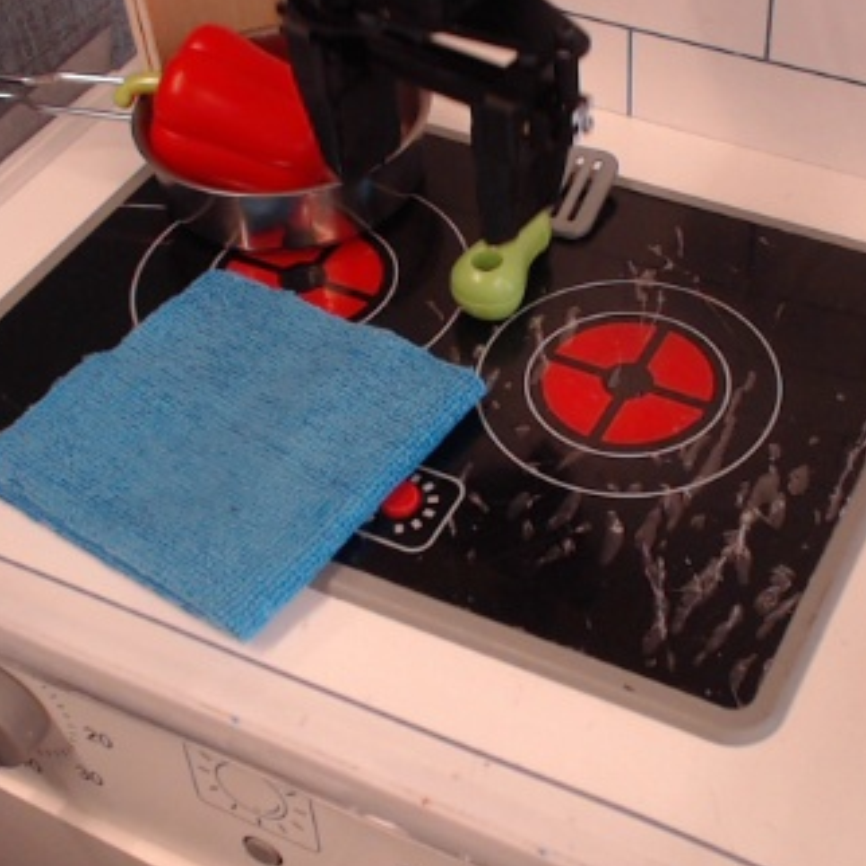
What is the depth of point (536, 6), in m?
0.419
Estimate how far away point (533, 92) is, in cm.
41.6
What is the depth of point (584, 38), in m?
0.407
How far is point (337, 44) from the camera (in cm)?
44.6
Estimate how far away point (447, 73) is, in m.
0.432
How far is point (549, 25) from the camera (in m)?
0.412
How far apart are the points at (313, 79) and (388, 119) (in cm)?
3.5
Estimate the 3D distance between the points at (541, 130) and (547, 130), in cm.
0.2
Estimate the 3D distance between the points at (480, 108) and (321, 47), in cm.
5.4
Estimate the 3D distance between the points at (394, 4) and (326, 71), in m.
0.038
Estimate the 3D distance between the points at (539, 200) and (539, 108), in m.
0.043
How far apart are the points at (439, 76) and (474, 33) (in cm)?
2.7
